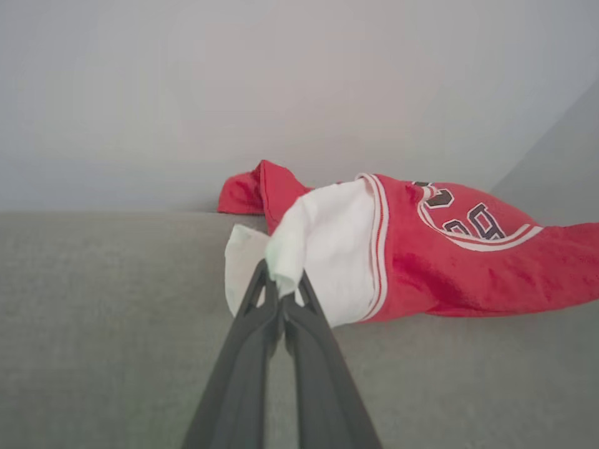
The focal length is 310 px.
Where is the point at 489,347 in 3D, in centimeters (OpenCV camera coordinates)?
(15.5, 10.1, 25.6)

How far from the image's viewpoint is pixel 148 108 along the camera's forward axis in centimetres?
32.2

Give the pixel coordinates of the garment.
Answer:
(447, 261)

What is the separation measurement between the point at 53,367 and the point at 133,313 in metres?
0.051

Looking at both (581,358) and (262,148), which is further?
(262,148)

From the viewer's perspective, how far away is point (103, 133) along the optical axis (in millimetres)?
334

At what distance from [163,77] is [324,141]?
20.9cm

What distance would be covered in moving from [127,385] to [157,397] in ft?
0.063

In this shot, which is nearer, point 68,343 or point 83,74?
point 68,343

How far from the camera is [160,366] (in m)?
0.185

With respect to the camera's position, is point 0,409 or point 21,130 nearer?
point 0,409

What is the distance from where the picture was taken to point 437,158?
0.489 m

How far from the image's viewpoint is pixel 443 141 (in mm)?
462

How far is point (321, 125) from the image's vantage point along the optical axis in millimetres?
391

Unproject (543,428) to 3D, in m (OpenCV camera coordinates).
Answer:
(0.175, 0.147, 0.221)

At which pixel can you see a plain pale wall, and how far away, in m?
[135, 93], 0.307 m

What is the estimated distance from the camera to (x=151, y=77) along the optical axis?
29.8 centimetres

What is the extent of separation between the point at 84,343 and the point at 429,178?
20.24 inches

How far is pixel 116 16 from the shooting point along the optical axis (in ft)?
0.820
